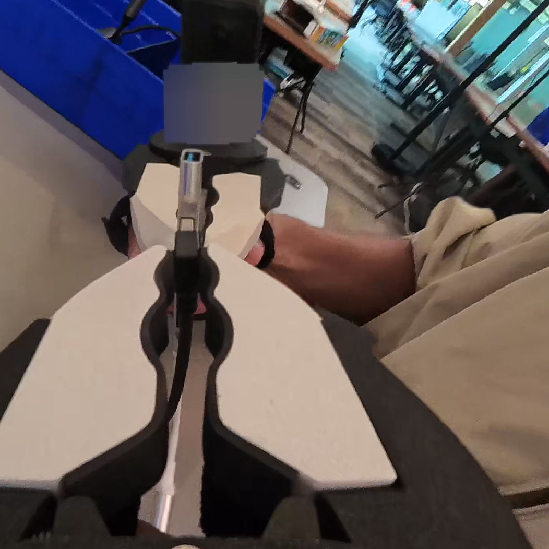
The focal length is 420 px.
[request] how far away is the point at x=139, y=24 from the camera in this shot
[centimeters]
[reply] 53.2
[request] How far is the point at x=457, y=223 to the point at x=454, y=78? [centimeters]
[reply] 449.1
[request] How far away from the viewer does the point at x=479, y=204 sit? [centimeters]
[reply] 298.6
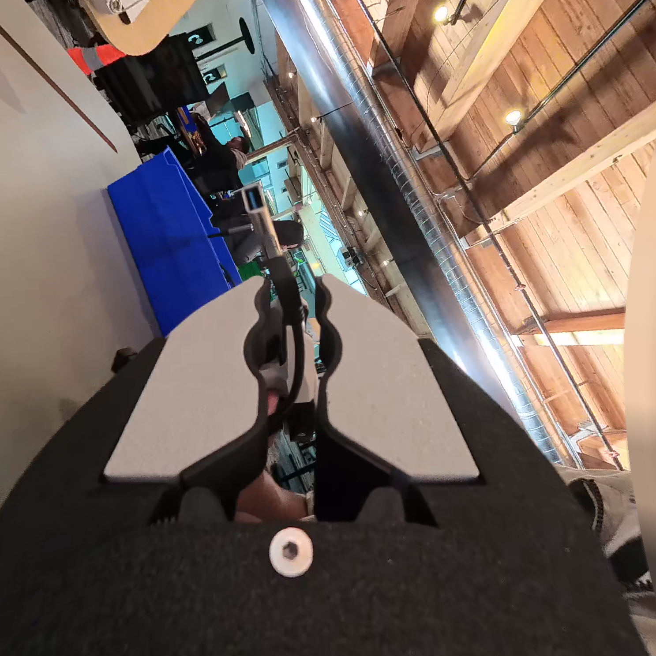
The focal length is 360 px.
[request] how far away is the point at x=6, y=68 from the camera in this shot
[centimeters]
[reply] 31.8
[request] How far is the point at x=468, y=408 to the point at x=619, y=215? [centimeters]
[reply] 365.9
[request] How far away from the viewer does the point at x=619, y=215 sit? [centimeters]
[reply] 288.6
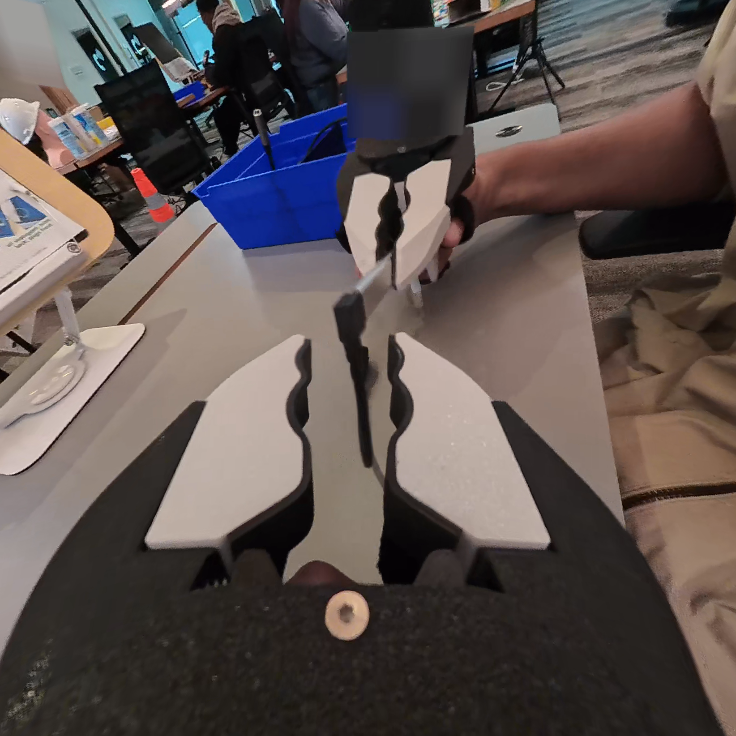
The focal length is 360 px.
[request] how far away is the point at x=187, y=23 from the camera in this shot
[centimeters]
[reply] 460.4
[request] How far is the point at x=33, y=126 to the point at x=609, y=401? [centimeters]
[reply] 322.9
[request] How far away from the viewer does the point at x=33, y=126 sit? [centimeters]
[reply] 209.1
